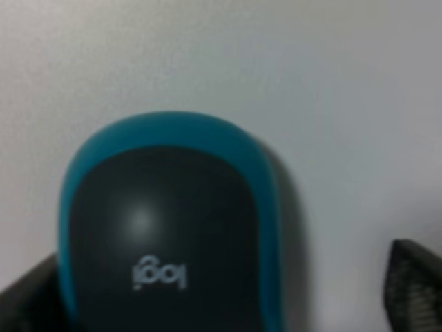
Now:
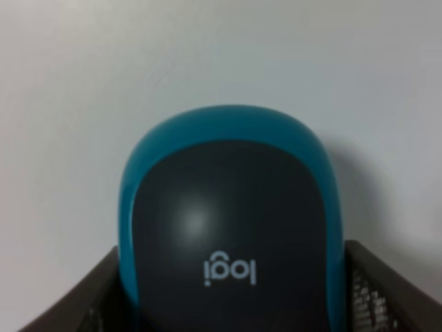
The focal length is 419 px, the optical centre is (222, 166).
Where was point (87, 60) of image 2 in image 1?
[22, 91]
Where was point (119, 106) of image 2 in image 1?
[61, 152]
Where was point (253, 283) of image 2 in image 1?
moved
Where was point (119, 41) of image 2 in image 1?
[66, 71]
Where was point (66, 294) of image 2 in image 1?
on the gripper
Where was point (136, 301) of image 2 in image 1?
moved
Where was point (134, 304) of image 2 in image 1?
moved
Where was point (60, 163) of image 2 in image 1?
out of view
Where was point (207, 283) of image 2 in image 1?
moved
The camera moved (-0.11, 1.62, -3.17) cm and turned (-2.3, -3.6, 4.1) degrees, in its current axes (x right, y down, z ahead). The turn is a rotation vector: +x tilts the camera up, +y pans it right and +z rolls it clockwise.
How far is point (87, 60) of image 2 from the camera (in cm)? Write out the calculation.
Same point in image 1: (22, 91)
Lens distortion: small
Corrected for the turn = (22, 91) rotated by (2.3, 3.6, -4.1) degrees = (47, 89)
Disparity in x = 47 - 87 = -40 px
Pixels from centre = 47 - 222 = -175 px
Depth = (focal length * move right - pixels from centre * move ahead) / disparity = (419 * (-0.11) - (-175) * (-3.17)) / (-40) = (-46.09 - 554.75) / (-40) = -600.84 / (-40) = 15.0 cm
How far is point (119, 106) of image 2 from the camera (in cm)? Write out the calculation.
Same point in image 1: (61, 152)
Lens distortion: small
Corrected for the turn = (61, 152) rotated by (2.3, 3.6, -4.1) degrees = (89, 146)
Disparity in y = 146 - 106 = 40 px
Pixels from centre = 146 - 166 = -20 px
Depth = (focal length * move down - pixels from centre * move ahead) / disparity = (419 * 1.62 - (-20) * (-3.17)) / 40 = (678.78 - 63.4) / 40 = 615.38 / 40 = 15.4 cm
